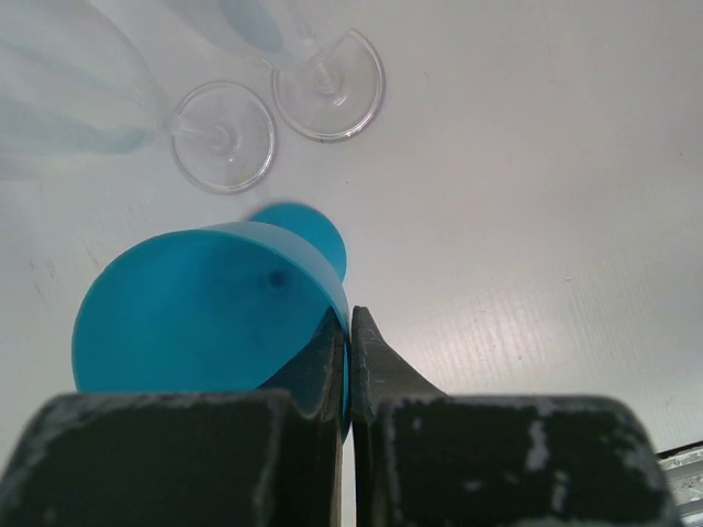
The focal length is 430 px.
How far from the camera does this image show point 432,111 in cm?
26.5

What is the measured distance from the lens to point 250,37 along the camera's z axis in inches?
10.35

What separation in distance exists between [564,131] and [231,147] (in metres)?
0.210

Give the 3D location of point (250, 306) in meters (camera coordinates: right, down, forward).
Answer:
(-0.045, 0.018, 0.186)

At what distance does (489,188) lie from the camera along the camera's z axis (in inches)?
10.69

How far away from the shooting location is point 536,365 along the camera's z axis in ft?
0.951

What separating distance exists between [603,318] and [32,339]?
399 mm

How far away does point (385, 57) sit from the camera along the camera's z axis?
0.261 m

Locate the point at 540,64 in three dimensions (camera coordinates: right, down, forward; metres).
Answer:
(0.113, -0.122, 0.257)

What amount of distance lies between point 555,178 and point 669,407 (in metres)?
0.178

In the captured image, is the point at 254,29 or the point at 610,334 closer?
the point at 254,29

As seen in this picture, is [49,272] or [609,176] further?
[49,272]

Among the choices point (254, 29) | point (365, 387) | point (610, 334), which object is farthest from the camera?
point (610, 334)

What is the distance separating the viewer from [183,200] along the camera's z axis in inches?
11.11

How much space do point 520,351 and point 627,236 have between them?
0.101m

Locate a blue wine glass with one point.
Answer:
(198,313)

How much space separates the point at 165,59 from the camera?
26.7 centimetres

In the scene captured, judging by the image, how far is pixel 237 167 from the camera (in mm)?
276
